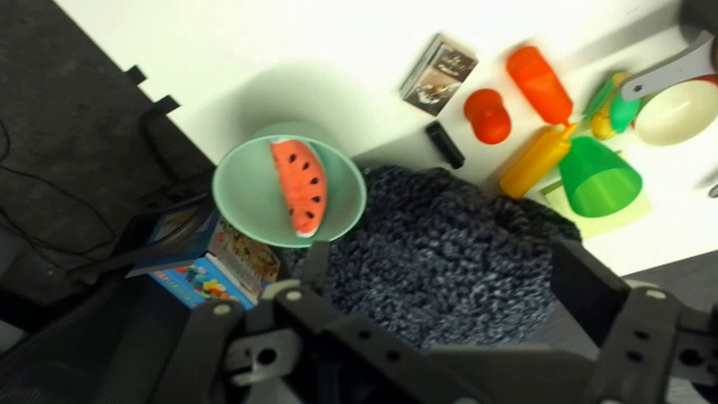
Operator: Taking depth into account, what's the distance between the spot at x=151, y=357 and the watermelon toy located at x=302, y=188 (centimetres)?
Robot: 73.8 centimetres
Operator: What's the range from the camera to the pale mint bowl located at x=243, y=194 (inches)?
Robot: 19.3 inches
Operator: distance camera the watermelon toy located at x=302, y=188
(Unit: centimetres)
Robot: 48.4 centimetres
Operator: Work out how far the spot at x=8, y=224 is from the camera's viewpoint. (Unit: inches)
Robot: 67.2 inches
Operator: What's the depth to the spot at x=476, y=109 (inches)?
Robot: 17.9 inches
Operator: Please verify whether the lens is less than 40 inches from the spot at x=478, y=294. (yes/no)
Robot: yes
